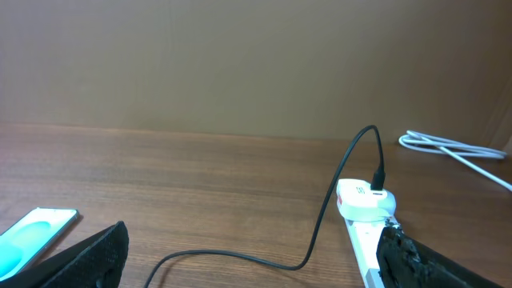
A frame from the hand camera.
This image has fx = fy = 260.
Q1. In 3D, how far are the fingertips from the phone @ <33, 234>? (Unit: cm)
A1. Roughly 36.8 centimeters

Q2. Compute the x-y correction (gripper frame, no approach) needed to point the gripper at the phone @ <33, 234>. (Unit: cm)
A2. Left: 27.8 centimeters / down: 16.8 centimeters

